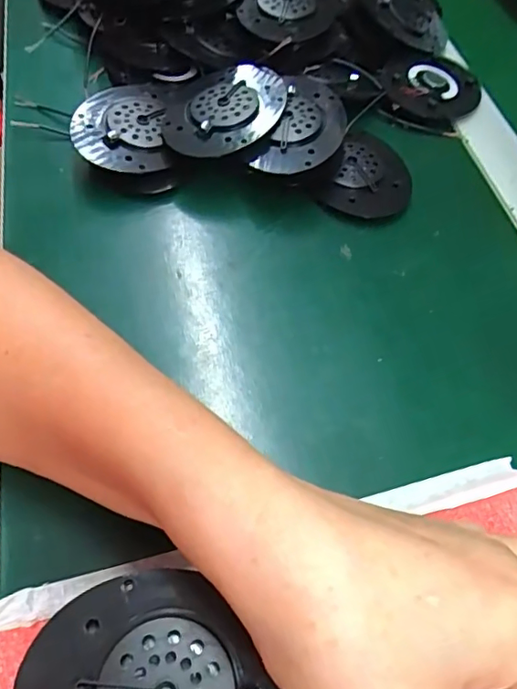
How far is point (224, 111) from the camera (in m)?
0.32
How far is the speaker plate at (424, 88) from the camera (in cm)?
39.5
